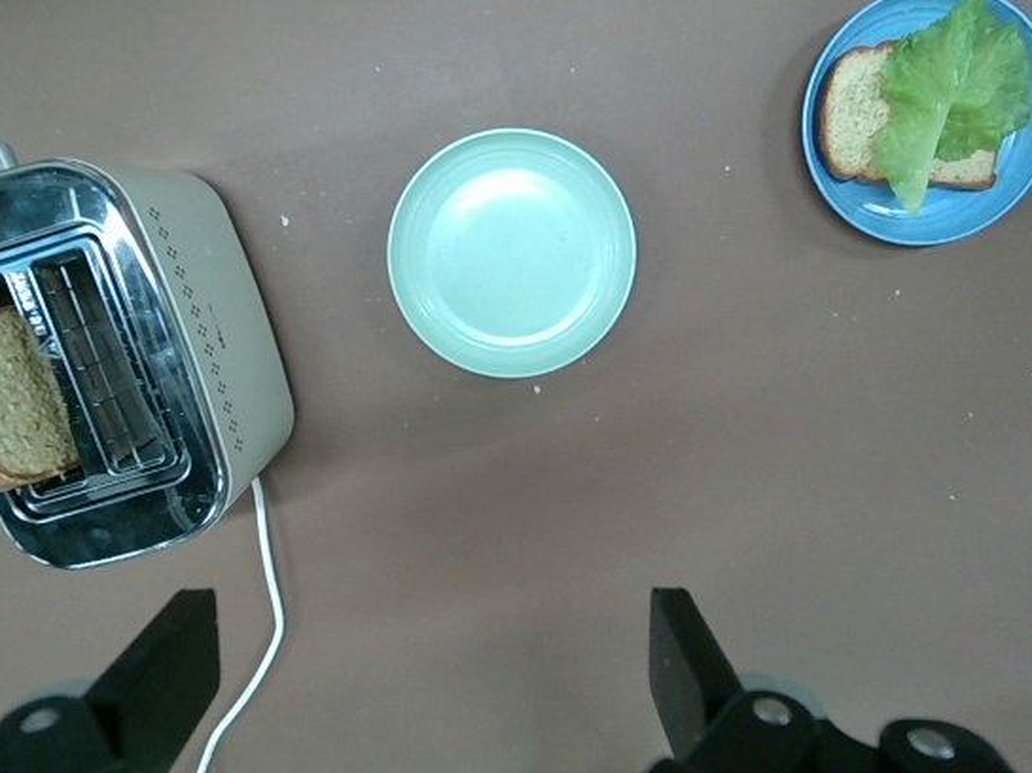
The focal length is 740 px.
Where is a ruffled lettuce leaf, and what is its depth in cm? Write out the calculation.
Position in the image: (955, 82)
Opposite edges: (875, 153), (1020, 37)
Size in pixels = √((1020 − 875)² + (153 − 37)²) = 186 px
Actual size ≈ 13.4 cm
Distance = focal length × actual size / size in pixels = 740 × 13.4 / 186 = 53.3 cm
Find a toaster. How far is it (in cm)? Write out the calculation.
Position in the image: (122, 266)
Opposite edges: (24, 165), (187, 537)
Size in pixels = √((187 − 24)² + (537 − 165)²) = 406 px
Actual size ≈ 24.5 cm
Distance = focal length × actual size / size in pixels = 740 × 24.5 / 406 = 44.7 cm
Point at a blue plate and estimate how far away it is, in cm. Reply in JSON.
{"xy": [955, 213], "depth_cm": 58.7}
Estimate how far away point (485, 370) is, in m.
0.607
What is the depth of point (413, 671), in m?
0.673
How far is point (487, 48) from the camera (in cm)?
58.4
